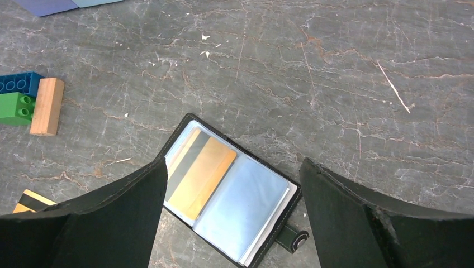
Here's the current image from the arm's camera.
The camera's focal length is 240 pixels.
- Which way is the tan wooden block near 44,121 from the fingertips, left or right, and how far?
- The left-right offset of the tan wooden block near 44,121 with respect to the end effector is 238mm left.
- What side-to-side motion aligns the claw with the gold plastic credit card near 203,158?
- Relative to the jaws, the side-to-side position of the gold plastic credit card near 203,158 is 34mm left.
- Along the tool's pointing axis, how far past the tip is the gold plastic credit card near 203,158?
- For the fingertips to be even with the gold plastic credit card near 203,158, the arm must advance 66mm.
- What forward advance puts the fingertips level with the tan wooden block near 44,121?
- The tan wooden block near 44,121 lies ahead of the gripper tips, along the gripper axis, by 121mm.
